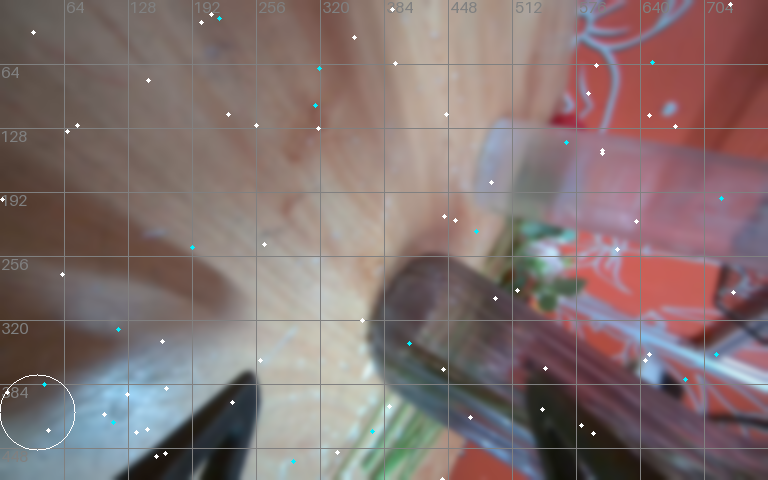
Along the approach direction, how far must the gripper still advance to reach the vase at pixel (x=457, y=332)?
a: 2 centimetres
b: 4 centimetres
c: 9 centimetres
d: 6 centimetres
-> d
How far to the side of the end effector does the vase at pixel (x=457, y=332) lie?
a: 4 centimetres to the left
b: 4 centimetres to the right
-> b
